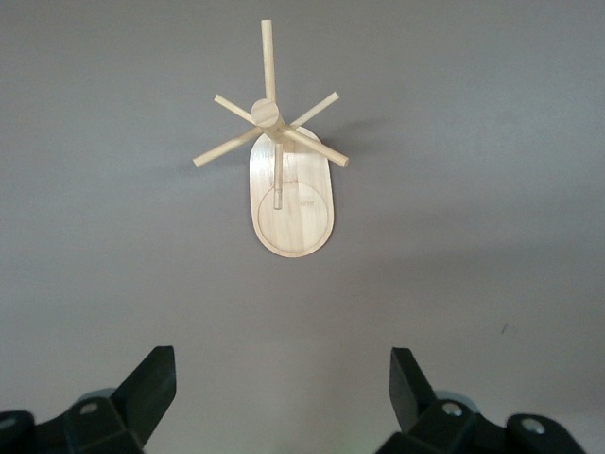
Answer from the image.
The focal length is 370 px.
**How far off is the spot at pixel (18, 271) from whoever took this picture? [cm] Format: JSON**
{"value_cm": 64.4}

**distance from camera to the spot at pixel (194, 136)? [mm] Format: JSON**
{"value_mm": 611}

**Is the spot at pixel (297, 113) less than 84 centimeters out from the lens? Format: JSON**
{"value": true}

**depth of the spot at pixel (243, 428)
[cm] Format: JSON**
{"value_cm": 67.8}

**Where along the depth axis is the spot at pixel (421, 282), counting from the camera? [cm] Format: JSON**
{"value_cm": 63.7}

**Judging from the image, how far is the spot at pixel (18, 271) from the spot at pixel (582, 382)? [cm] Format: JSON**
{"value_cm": 103.0}

